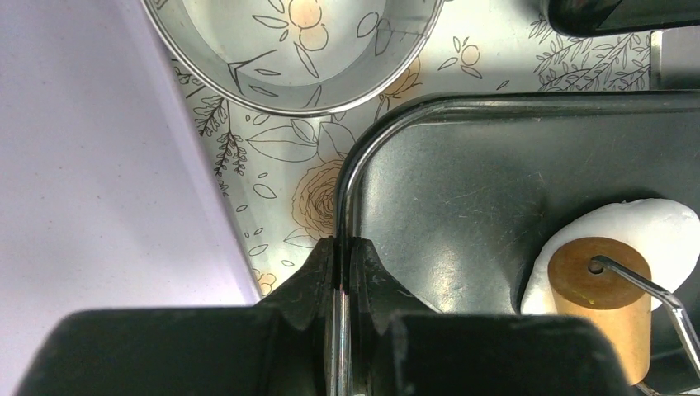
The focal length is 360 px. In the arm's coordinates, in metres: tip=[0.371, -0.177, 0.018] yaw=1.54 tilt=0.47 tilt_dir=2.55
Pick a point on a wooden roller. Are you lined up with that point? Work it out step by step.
Wooden roller: pixel (596, 296)
Going straight down, the gripper lands at: (342, 236)
Gap right in the picture ≈ 0.108 m
Gap up in the picture ≈ -0.025 m
Picture right, in the arm's axes = (cos(yaw), sin(yaw)) = (cos(1.54), sin(1.54)) = (0.031, 1.000)
Picture up, in the arm's axes = (-sin(yaw), cos(yaw)) = (-1.000, 0.031)
Move = gap right × picture right + gap up × picture up = 0.108 × (0.031, 1.000) + (-0.025) × (-1.000, 0.031) = (0.028, 0.107) m
Goal = tip + move = (0.371, -0.177) + (0.028, 0.107) = (0.399, -0.070) m
Distance to move = √(0.028² + 0.107²) = 0.111 m
Lined up (within 0.02 m)? 0.111 ≥ 0.02, so no
